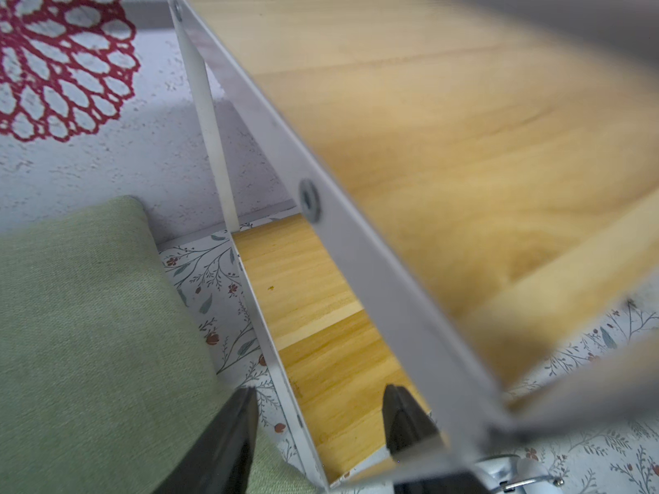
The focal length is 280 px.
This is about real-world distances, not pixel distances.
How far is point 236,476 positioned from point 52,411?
0.19 meters

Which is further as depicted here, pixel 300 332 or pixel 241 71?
pixel 300 332

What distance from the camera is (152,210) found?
0.43m

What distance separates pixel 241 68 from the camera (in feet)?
0.28

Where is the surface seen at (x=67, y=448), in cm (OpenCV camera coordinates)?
(-16.4, 11.9, 17.2)

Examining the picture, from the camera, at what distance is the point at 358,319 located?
0.21m

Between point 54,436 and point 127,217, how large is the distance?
237 millimetres

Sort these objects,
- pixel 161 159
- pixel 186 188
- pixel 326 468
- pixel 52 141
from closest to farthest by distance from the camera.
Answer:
pixel 326 468
pixel 52 141
pixel 161 159
pixel 186 188

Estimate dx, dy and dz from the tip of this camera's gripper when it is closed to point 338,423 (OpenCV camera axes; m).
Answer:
(0.006, 0.052, 0.074)

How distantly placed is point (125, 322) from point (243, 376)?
150 millimetres

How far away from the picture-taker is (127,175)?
379 mm

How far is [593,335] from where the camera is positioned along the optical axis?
409mm

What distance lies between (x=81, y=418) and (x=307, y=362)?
152 mm

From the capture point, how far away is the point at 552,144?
72 mm

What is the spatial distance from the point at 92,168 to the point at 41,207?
8.0 centimetres

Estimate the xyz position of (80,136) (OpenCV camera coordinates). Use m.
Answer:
(-0.298, -0.124, 0.326)

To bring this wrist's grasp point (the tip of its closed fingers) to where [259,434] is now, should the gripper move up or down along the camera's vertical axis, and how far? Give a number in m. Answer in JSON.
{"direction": "down", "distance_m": 0.093}

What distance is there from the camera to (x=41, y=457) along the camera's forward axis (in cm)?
16.6

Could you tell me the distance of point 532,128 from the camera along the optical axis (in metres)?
0.08

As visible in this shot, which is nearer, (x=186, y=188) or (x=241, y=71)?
(x=241, y=71)

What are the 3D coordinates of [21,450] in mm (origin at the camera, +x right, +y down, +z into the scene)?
(-187, 117, 166)

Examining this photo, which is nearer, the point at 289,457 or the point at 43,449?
the point at 43,449

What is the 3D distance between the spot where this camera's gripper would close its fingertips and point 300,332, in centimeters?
11.1

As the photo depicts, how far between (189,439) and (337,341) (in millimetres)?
124

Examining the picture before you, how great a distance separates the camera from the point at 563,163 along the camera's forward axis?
0.07 m

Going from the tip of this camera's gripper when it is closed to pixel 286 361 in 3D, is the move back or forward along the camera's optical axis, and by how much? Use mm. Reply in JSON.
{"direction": "forward", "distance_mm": 95}

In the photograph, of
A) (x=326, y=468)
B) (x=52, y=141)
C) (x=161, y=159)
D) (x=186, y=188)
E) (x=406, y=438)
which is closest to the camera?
(x=406, y=438)
